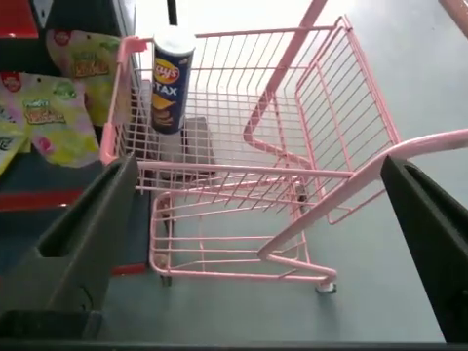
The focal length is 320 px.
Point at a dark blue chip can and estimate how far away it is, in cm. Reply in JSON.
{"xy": [171, 80], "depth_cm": 54.3}
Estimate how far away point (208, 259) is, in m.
1.150
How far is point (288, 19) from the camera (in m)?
2.075
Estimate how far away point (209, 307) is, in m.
1.096
